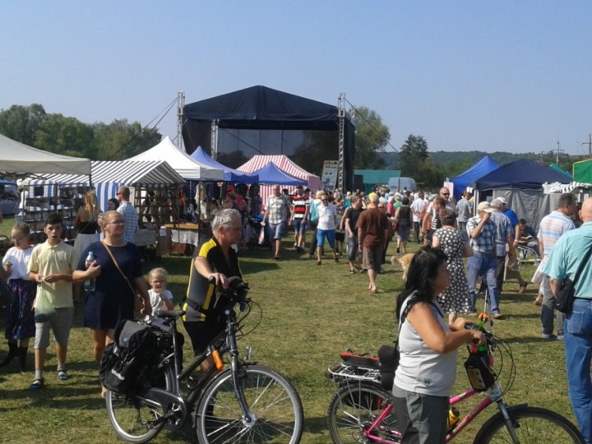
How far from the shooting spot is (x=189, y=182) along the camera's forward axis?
64.8 feet

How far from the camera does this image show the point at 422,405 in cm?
371

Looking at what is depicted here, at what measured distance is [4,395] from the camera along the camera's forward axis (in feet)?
21.2

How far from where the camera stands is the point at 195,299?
5.17 meters

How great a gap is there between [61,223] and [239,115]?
26038 mm

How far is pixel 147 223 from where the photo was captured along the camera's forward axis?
1716 cm

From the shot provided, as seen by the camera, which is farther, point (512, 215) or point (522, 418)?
point (512, 215)

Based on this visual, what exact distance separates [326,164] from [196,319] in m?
29.0

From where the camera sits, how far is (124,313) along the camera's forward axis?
5.93 metres

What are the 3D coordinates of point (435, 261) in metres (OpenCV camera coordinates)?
(0.70, 0.20, 3.74)

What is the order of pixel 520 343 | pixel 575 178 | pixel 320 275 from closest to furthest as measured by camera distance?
1. pixel 520 343
2. pixel 575 178
3. pixel 320 275

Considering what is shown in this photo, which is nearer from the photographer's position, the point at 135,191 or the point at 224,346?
the point at 224,346

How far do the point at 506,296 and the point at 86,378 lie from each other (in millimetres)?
8108

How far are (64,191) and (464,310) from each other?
35.3ft

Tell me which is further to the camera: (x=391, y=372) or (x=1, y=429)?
(x=1, y=429)

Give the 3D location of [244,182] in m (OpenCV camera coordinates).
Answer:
(-1.63, -1.24, 23.47)

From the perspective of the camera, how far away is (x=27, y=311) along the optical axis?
23.7 feet

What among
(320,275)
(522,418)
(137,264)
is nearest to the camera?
(522,418)

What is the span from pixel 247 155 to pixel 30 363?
86.9 ft

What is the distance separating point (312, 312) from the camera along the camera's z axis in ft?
36.3

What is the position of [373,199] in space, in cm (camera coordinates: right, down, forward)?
(143, -42, 1360)

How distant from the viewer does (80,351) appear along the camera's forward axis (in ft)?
27.0

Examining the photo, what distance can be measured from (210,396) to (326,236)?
1314cm
